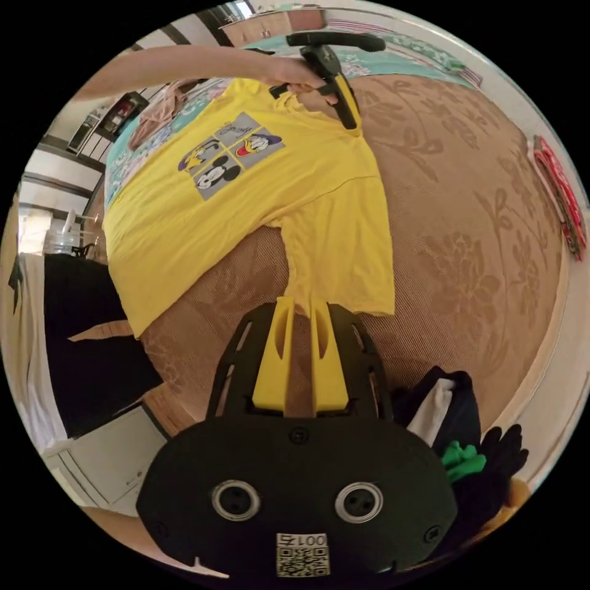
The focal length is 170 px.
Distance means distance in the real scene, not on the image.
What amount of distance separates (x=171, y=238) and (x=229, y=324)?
0.675ft

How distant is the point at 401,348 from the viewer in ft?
0.766

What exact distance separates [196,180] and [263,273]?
0.254 metres

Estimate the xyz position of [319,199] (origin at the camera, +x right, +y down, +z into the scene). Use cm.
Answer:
(3.9, -16.0, 24.3)

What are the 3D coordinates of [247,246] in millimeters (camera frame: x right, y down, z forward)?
(-77, -89, 268)

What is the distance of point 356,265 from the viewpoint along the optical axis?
0.234m

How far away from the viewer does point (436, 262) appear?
0.762 ft

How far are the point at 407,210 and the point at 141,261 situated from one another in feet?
1.733

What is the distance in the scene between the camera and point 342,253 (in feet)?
0.778

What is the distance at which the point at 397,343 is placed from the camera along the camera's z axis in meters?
0.235

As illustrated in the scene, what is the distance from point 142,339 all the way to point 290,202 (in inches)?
16.10

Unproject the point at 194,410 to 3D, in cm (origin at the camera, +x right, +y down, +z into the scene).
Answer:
(-20.3, 22.3, 27.3)

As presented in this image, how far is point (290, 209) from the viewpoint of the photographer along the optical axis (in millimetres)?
247

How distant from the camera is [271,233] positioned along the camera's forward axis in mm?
262

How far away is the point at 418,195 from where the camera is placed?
0.743ft

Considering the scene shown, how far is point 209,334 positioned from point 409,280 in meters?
0.346

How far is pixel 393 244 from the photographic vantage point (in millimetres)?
238

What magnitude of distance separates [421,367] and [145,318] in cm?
52.8
